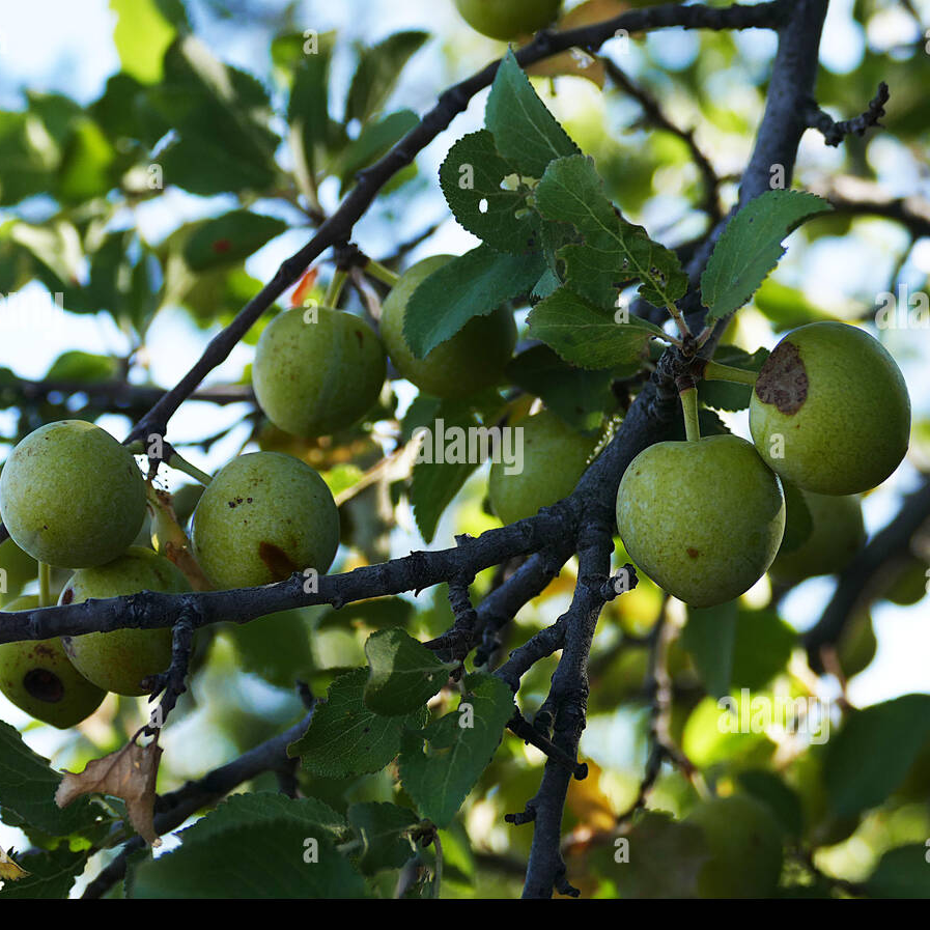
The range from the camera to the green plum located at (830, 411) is 11.9 inches.
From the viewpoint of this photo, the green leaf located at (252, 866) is 10.1 inches away.
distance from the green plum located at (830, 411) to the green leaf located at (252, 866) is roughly 5.6 inches
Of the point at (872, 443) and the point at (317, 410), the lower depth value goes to the point at (872, 443).
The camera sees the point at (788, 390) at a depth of 12.0 inches.
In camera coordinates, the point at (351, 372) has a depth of 14.5 inches.
